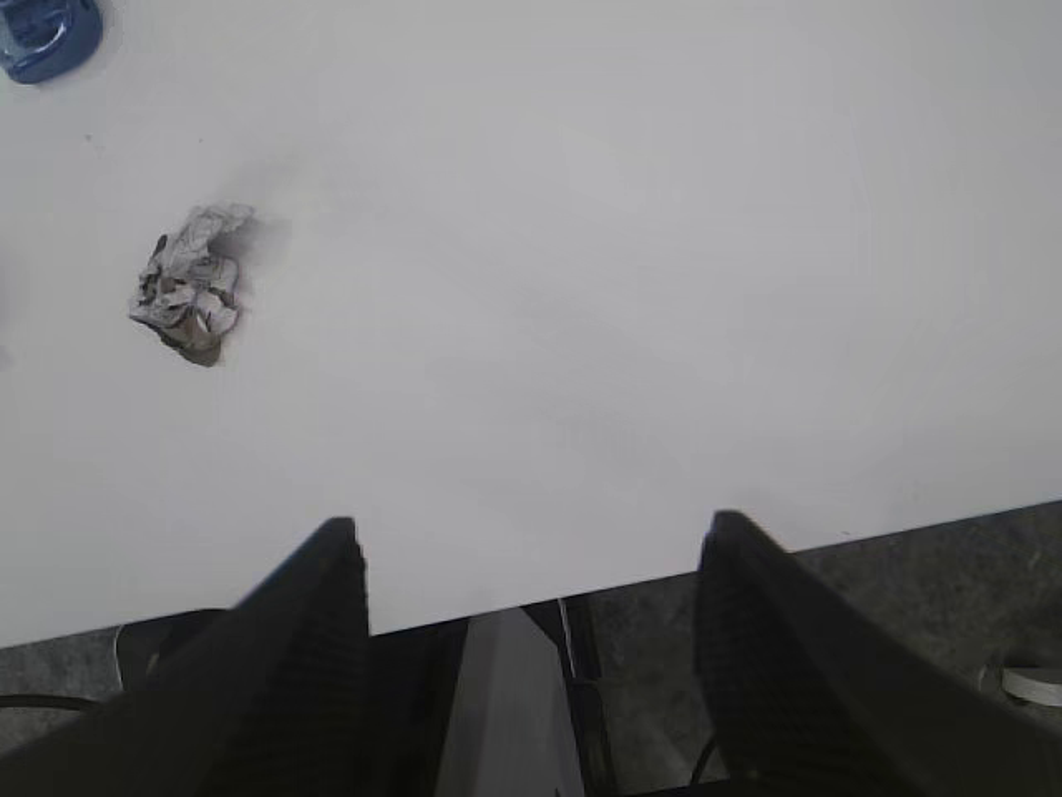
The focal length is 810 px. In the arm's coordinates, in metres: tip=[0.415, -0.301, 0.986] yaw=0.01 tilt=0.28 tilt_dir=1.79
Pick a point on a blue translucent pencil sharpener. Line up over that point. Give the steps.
Blue translucent pencil sharpener: at (50, 37)
Going straight down, the gripper lands at: (546, 353)
Offset right in the picture ≈ -0.185 m
Offset up in the picture ≈ 0.118 m
Picture right, in the arm's axes = (cos(yaw), sin(yaw)) = (cos(0.01), sin(0.01)) = (1.000, 0.010)
Picture up, in the arm's axes = (-sin(yaw), cos(yaw)) = (-0.010, 1.000)
Move = offset right * picture right + offset up * picture up = -0.185 * (1.000, 0.010) + 0.118 * (-0.010, 1.000) = (-0.186, 0.116) m
Target = tip + move = (0.415, -0.301) + (-0.186, 0.116) = (0.229, -0.185) m
Length of the move = sqrt((-0.186)^2 + 0.116^2) = 0.219 m
Already lined up (within 0.02 m)? 0.219 >= 0.02, so no
